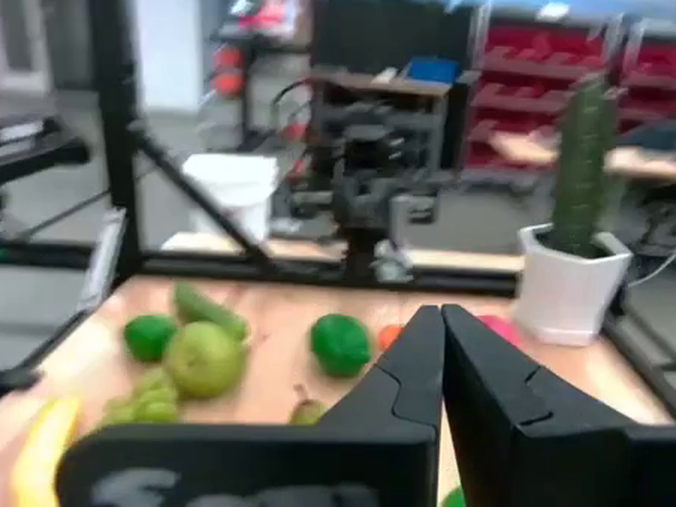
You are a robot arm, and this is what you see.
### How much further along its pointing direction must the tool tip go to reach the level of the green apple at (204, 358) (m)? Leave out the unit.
0.319

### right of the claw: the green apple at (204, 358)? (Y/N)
N.

